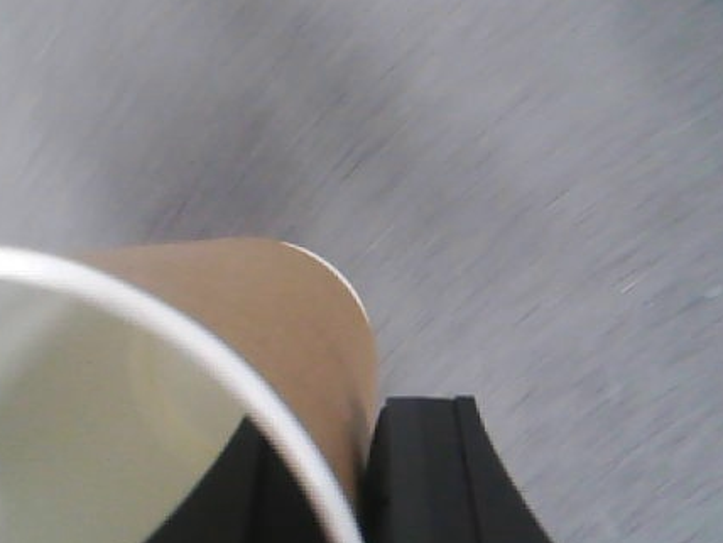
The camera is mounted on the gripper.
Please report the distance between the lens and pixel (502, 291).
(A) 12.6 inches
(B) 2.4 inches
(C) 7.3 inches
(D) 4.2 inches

A

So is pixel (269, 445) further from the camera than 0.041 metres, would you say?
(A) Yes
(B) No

A

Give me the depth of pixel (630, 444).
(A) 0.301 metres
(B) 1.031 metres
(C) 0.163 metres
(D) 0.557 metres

A

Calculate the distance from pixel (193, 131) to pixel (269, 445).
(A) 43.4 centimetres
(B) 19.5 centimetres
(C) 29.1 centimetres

C

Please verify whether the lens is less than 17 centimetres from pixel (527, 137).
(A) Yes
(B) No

B

